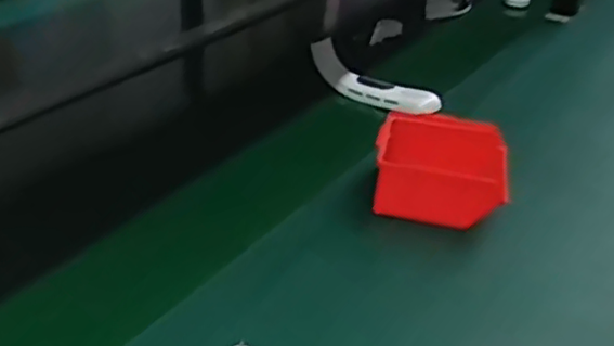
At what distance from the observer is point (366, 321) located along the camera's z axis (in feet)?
2.067

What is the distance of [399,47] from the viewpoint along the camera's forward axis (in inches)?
53.95

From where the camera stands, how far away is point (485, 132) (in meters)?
0.769

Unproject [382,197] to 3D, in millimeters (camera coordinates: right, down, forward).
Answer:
(76, 27, 739)

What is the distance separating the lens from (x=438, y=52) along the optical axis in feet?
4.429

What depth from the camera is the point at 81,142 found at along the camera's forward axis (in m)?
2.246

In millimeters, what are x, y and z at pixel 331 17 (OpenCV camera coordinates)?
(77, -509, 2431)

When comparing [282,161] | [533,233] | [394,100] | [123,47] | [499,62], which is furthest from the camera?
[123,47]

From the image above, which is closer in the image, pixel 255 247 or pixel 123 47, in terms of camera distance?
pixel 255 247

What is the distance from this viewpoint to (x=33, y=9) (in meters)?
1.883

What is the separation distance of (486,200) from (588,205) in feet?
0.441

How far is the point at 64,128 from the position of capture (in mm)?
2232

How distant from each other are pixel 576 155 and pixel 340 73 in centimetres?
37.3

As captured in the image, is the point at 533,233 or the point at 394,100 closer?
the point at 533,233

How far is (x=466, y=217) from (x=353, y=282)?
0.475 feet

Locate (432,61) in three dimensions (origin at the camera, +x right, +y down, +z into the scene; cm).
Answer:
(22.9, -20.4, 137.0)

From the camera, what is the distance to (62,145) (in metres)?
2.260

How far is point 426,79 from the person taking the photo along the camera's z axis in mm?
1411

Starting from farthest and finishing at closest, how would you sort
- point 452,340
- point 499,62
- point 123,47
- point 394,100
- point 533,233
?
point 123,47, point 499,62, point 394,100, point 533,233, point 452,340

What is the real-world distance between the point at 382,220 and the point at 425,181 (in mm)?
59

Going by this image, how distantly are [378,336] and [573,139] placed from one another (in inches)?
23.75

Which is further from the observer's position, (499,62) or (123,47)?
(123,47)
